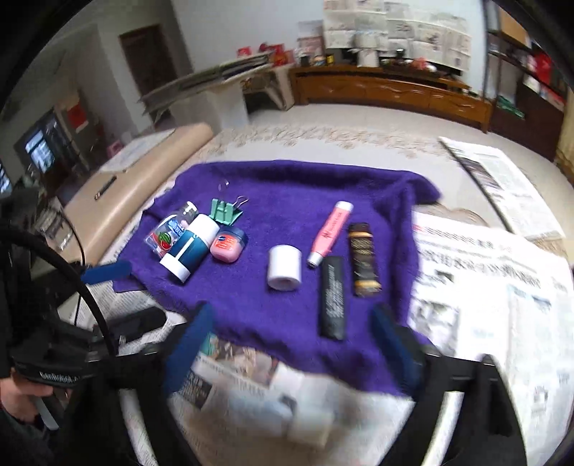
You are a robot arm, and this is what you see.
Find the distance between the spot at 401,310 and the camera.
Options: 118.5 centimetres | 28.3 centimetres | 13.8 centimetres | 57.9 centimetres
13.8 centimetres
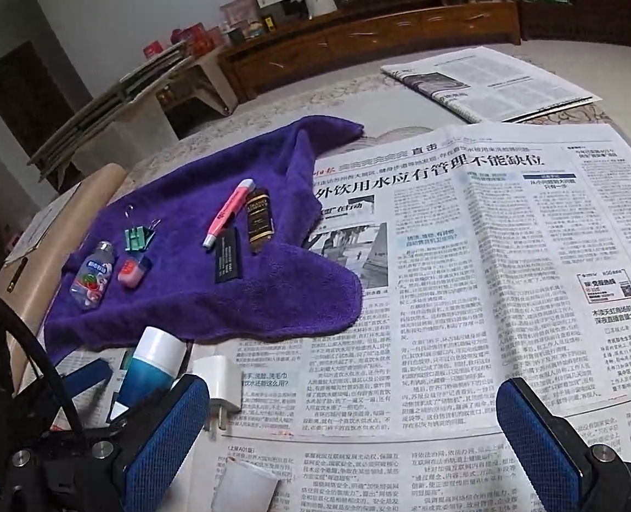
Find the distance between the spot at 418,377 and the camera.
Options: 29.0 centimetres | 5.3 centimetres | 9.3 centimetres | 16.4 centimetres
16.4 centimetres
